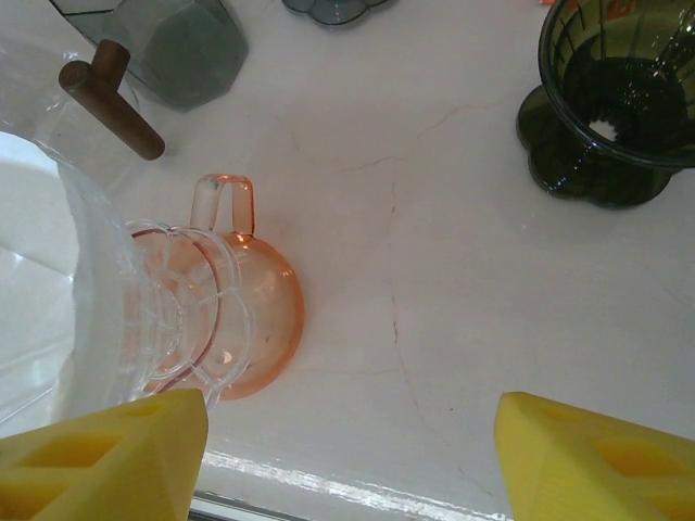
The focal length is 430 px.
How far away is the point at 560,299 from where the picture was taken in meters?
0.24

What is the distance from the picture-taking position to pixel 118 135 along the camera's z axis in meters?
0.27

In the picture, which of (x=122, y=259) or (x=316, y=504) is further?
(x=316, y=504)

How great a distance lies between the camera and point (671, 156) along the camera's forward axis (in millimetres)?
171

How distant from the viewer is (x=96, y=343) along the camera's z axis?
0.334 ft

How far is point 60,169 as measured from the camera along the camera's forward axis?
4.36 inches

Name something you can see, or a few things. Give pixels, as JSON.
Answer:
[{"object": "filter", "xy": [39, 271]}]

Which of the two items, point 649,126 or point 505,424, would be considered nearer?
point 505,424

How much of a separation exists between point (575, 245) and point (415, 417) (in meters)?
0.14

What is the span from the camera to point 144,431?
2.79 inches

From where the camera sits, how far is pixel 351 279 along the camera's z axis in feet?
0.89

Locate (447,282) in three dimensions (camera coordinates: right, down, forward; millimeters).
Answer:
(62, 13, 257)

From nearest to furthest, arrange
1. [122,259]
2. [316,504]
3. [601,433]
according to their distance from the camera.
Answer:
[601,433] < [122,259] < [316,504]

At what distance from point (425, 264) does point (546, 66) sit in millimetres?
123

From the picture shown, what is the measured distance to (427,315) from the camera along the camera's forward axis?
0.26 m

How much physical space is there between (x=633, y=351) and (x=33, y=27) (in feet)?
1.67

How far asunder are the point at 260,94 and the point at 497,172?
174mm

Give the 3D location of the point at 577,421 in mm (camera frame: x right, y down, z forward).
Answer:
(41, 29, 75)
